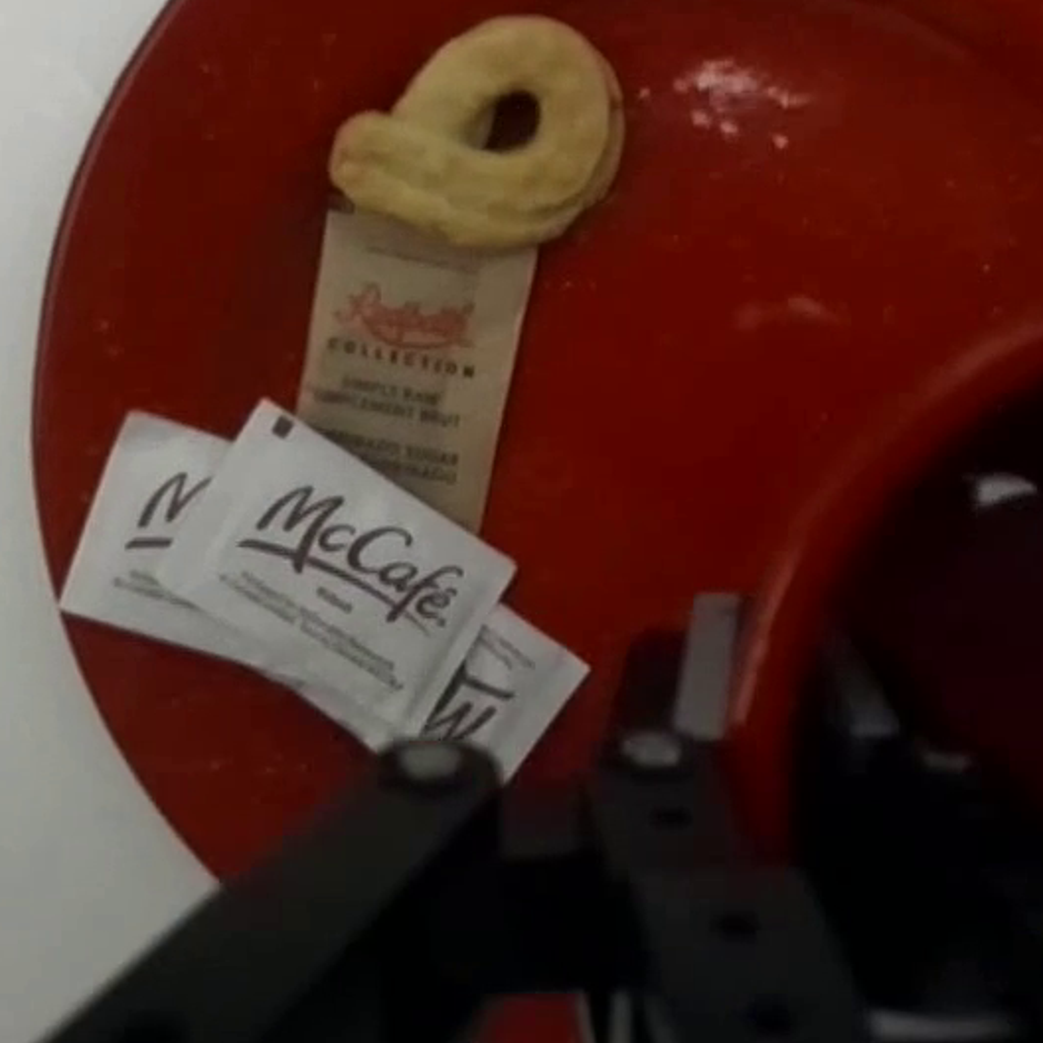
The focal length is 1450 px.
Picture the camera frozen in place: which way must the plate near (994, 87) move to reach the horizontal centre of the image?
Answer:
left
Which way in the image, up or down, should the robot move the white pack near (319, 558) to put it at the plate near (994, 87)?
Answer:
up
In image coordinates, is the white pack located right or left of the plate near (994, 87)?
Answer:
left
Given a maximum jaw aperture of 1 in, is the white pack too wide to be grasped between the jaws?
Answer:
yes
